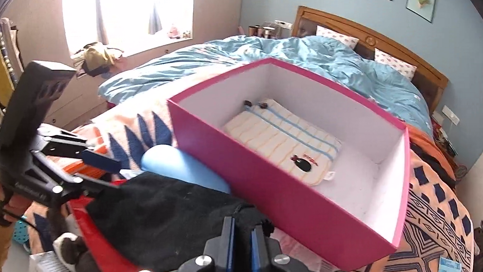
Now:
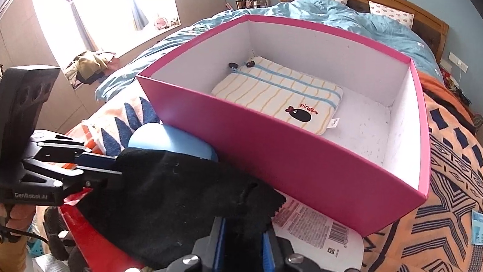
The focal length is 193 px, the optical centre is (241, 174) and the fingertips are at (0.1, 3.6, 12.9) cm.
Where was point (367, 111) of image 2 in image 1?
[359, 167]
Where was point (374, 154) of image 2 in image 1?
[358, 206]
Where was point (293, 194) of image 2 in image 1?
[291, 234]
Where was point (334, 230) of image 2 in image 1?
[323, 266]
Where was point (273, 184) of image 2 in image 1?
[276, 223]
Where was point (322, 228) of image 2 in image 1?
[314, 263]
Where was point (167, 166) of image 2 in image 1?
[179, 192]
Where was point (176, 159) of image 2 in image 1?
[188, 187]
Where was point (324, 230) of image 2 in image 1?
[315, 265]
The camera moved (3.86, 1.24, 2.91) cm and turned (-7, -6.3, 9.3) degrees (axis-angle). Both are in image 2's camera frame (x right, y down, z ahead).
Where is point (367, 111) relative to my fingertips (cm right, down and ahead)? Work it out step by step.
Match in image 1: (359, 167)
Lens distortion: too large to triangulate
Estimated depth ≈ 23.9 cm
Right of the camera ≈ 19.4 cm
Down from the camera ≈ -9.7 cm
From the fingertips = (right, down, depth) - fingertips = (19.4, -9.7, 23.9) - (0.1, 3.6, 12.9) = (19.3, -13.3, 11.0) cm
Between the fingers? no
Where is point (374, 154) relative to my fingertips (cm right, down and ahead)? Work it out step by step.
Match in image 1: (358, 206)
Lens distortion: too large to triangulate
Estimated depth ≈ 20.2 cm
Right of the camera ≈ 16.9 cm
Down from the camera ≈ -2.5 cm
From the fingertips = (right, down, depth) - fingertips = (16.9, -2.5, 20.2) - (0.1, 3.6, 12.9) = (16.8, -6.1, 7.3) cm
Between the fingers? no
